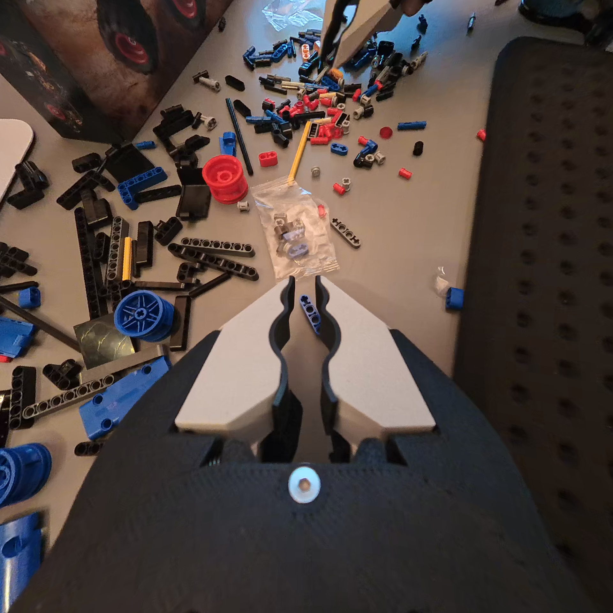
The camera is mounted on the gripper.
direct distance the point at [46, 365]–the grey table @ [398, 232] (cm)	25.8
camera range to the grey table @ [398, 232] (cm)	19.7
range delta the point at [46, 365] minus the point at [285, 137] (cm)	-6.4
